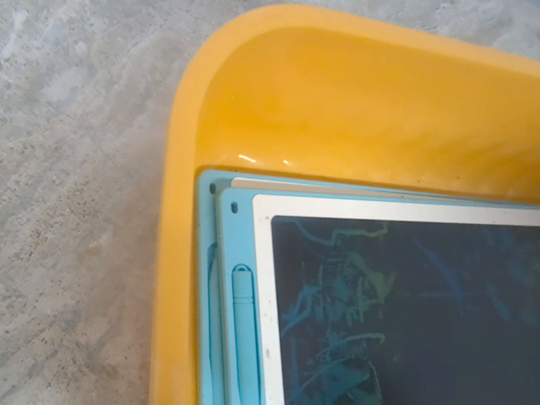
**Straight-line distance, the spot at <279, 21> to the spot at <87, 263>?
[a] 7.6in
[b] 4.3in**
[b] 4.3in

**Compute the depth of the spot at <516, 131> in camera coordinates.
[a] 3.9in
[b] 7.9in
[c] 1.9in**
[b] 7.9in

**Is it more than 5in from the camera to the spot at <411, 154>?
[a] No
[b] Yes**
[b] Yes

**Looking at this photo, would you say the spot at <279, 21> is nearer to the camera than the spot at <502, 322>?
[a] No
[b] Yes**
[b] Yes

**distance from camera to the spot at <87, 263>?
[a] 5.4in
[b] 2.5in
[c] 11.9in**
[a] 5.4in

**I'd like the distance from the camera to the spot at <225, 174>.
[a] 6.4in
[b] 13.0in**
[a] 6.4in

